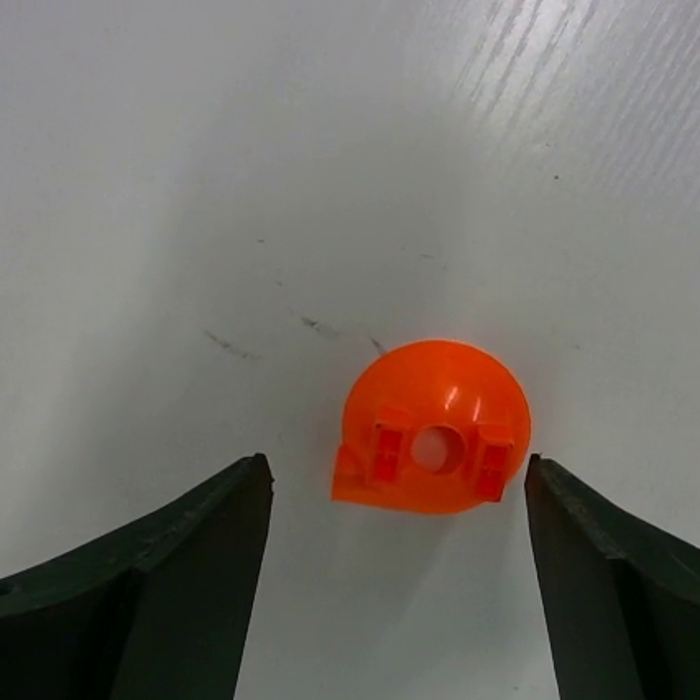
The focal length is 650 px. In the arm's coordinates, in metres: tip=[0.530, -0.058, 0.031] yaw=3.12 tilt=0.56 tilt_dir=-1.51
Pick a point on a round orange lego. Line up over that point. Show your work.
Round orange lego: pixel (436, 418)
Where the gripper would land: (396, 472)
Offset right in the image ≈ 0.009 m
Offset up in the image ≈ 0.013 m
Image right, in the arm's axes = (cos(yaw), sin(yaw)) = (cos(3.12), sin(3.12)) = (-1.000, 0.022)
Image up, in the arm's axes = (-sin(yaw), cos(yaw)) = (-0.022, -1.000)
Move = offset right × image right + offset up × image up = 0.009 × (-1.000, 0.022) + 0.013 × (-0.022, -1.000) = (-0.009, -0.013) m
Target = tip + move = (0.530, -0.058) + (-0.009, -0.013) = (0.521, -0.071) m
Length of the move = √((-0.009)² + (-0.013)²) = 0.016 m
Lined up before moving (within 0.02 m)? 0.016 < 0.02, so yes
